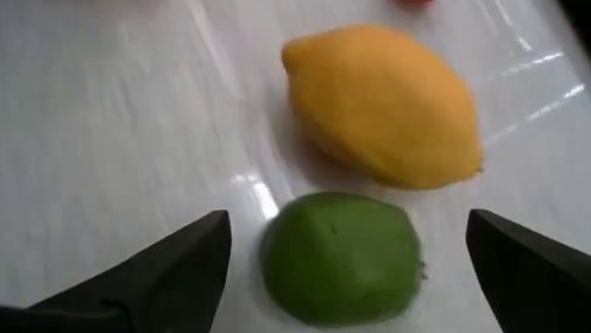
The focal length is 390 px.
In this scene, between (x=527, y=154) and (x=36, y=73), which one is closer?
(x=36, y=73)

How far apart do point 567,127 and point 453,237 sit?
0.09 metres

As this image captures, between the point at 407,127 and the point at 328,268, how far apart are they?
0.05 m

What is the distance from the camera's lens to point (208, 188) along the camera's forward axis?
0.490 feet

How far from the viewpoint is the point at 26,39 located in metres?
0.15

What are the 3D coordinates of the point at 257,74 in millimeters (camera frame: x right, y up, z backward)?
(-16, 39, -166)

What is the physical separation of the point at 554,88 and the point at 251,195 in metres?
0.17

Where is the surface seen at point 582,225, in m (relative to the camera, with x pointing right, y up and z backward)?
(0.133, -0.027, -0.173)

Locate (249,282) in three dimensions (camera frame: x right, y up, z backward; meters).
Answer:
(-0.017, -0.042, -0.142)

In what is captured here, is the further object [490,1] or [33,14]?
[490,1]

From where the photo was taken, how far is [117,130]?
149 mm

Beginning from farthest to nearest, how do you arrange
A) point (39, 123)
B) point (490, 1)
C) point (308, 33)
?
point (490, 1) → point (308, 33) → point (39, 123)

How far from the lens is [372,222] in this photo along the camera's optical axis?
120mm

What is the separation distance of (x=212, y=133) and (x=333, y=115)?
2.09 inches

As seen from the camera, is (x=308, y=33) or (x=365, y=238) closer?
(x=365, y=238)

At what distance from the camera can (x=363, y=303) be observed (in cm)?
11.4

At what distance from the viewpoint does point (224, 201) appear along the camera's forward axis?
0.488 feet

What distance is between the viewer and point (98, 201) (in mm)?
141

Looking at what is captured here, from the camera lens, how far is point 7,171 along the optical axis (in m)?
0.14

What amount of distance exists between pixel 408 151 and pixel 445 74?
28 mm

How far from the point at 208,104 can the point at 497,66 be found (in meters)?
0.14

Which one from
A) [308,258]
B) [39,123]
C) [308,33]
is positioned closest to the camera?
[308,258]

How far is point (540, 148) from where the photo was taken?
181mm
